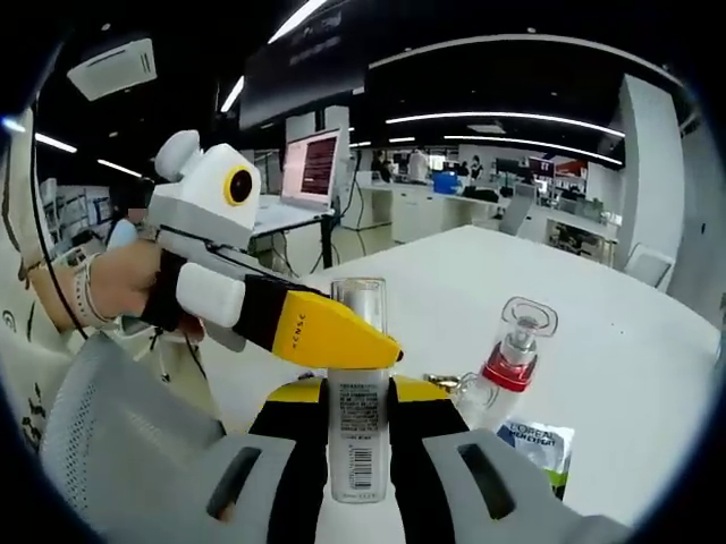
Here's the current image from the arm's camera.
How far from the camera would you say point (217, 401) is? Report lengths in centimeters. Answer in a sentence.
Point (217, 401) appears at a camera distance of 23.2 centimeters.
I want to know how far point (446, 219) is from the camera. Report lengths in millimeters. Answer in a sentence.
The estimated depth of point (446, 219) from the camera is 2485 millimeters.
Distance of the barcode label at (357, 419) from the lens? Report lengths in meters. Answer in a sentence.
The camera is separated from the barcode label at (357, 419) by 0.093 meters.
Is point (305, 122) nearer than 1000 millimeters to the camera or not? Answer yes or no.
No
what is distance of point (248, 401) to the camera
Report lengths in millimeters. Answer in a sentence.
Point (248, 401) has a depth from the camera of 241 millimeters.
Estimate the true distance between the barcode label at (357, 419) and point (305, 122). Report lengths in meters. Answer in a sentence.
In the real scene, the barcode label at (357, 419) and point (305, 122) are separated by 4.417 meters, point to point.
